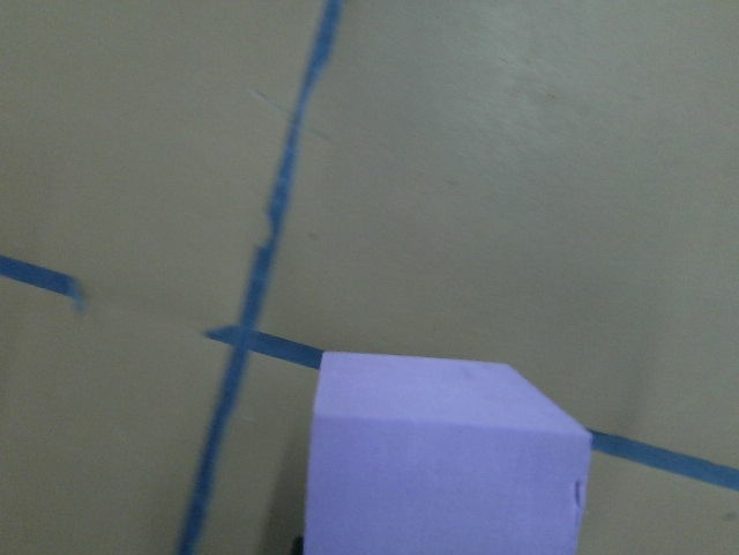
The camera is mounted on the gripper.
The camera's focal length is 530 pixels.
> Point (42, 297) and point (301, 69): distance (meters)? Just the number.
0.171
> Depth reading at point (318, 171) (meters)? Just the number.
0.263
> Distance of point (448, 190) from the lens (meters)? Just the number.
0.260
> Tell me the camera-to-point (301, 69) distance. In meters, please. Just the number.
0.266
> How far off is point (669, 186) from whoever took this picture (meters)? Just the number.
0.256
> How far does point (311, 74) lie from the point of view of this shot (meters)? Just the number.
0.265
